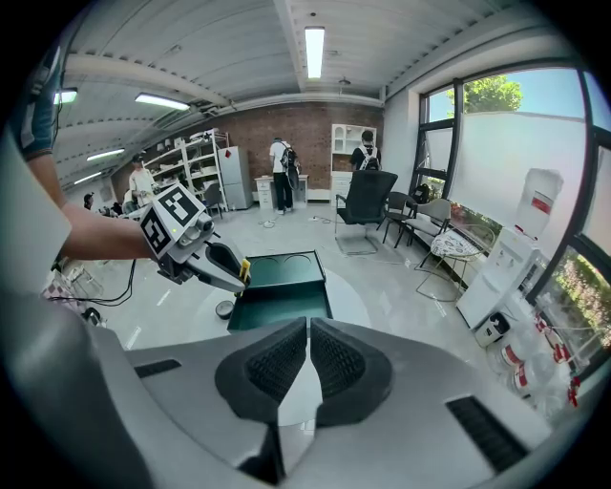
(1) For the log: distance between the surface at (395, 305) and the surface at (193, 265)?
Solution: About 1.65 m.
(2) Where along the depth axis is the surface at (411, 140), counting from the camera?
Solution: About 2.36 m from the camera.
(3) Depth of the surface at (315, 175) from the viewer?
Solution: Roughly 4.14 m from the viewpoint.
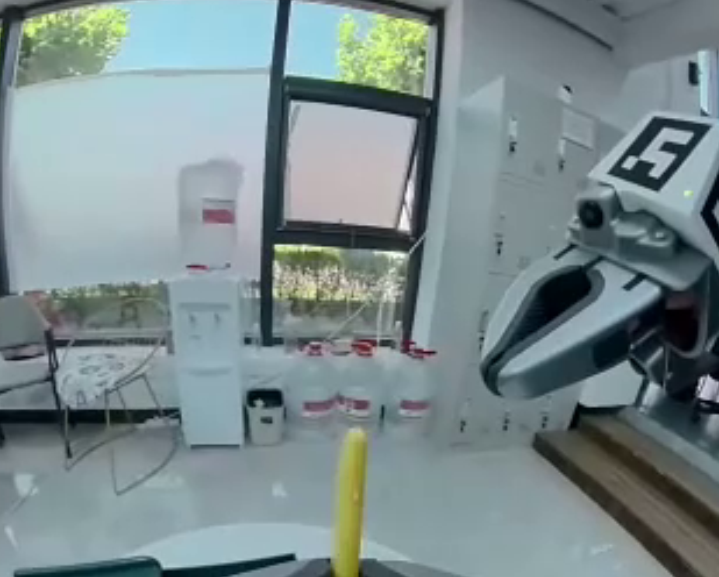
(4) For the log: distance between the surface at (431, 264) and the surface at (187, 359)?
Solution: About 1.76 m.
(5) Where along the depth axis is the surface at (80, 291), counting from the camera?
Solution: About 2.29 m from the camera.
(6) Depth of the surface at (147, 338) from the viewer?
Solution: Roughly 2.41 m from the viewpoint.
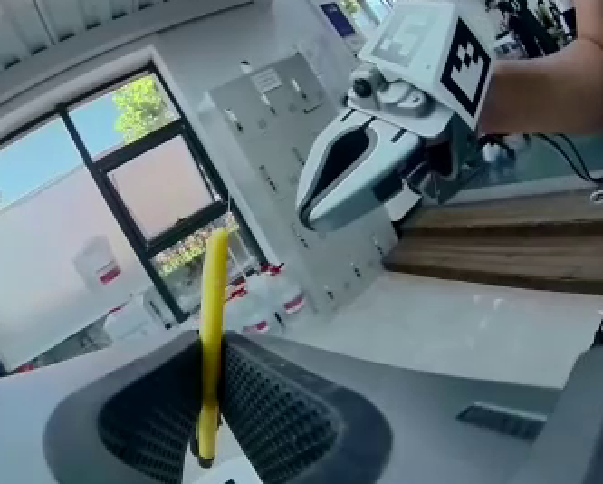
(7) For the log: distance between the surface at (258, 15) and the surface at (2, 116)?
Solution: About 3.11 m.
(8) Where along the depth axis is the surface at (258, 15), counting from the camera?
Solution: About 2.67 m from the camera.
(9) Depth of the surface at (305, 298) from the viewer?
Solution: Roughly 2.68 m from the viewpoint.
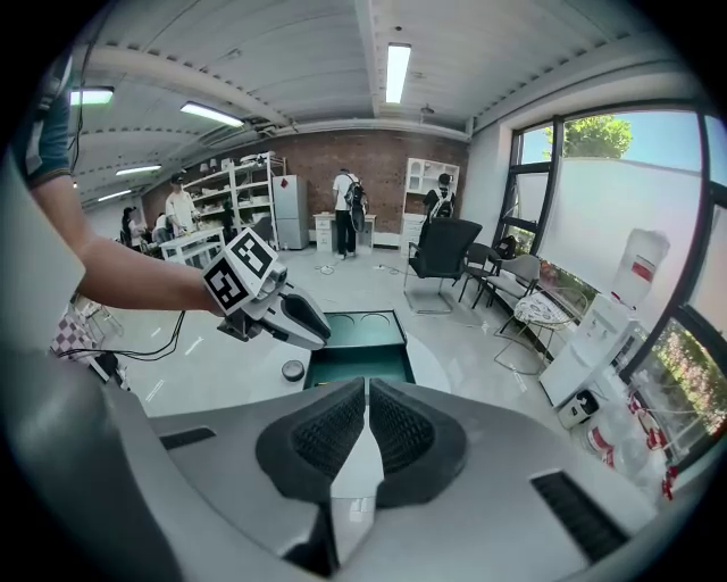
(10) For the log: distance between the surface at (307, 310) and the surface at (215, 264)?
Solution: About 0.14 m.
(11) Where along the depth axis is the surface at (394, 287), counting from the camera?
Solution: About 2.68 m from the camera.
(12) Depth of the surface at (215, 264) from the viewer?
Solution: Roughly 0.16 m from the viewpoint.
